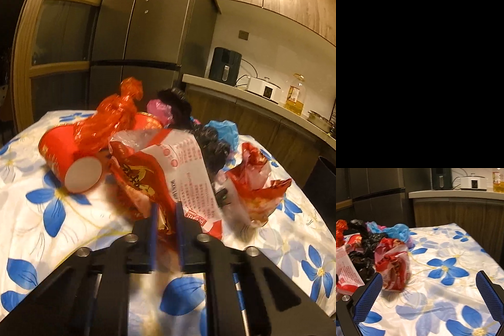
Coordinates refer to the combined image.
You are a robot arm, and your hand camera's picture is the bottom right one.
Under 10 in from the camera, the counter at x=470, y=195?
no

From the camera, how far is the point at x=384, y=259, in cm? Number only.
19.7

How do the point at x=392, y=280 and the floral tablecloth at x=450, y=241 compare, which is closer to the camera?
point at x=392, y=280

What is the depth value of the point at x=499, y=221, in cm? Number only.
73.5

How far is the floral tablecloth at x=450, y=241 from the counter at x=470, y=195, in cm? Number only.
55.4

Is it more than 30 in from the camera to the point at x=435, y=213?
yes

